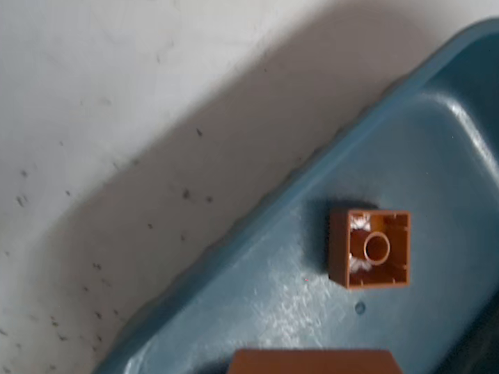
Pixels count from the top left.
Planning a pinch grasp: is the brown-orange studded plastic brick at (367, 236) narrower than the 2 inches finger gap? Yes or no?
Yes
